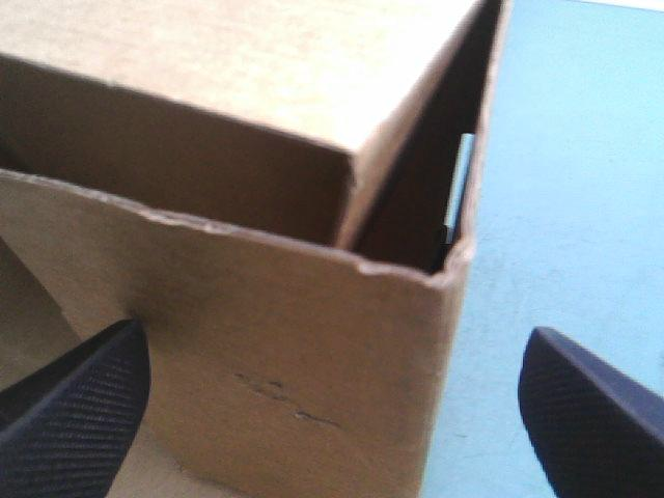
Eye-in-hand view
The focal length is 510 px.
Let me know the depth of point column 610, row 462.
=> 8.8cm
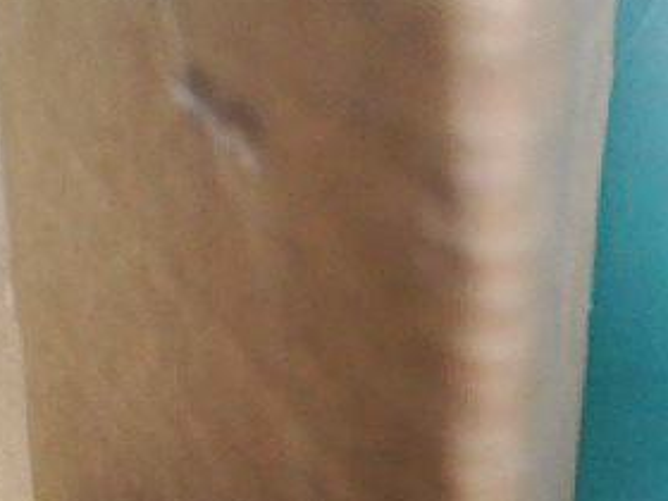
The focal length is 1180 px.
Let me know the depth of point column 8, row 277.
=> 18.2cm
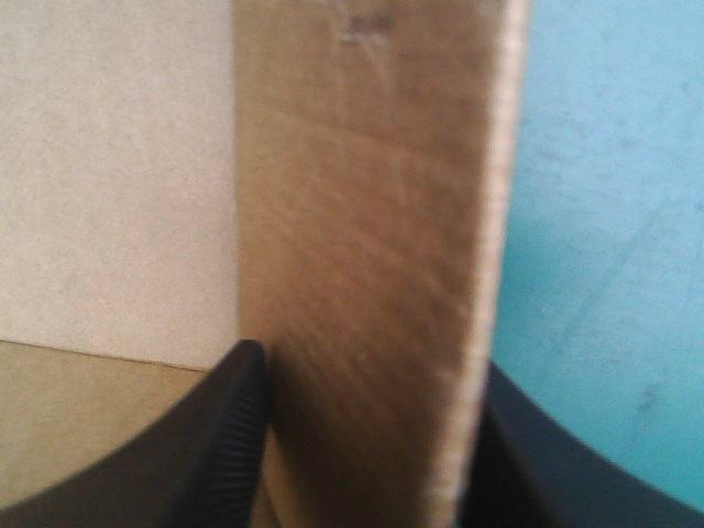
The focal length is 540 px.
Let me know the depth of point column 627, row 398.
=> 16.5cm
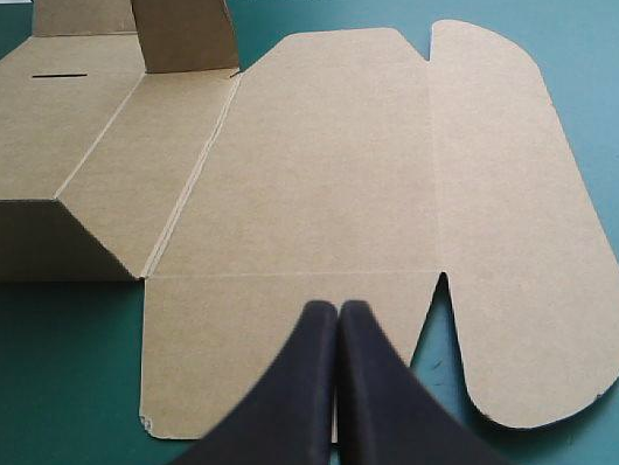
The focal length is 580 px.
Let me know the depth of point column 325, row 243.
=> 37.1cm
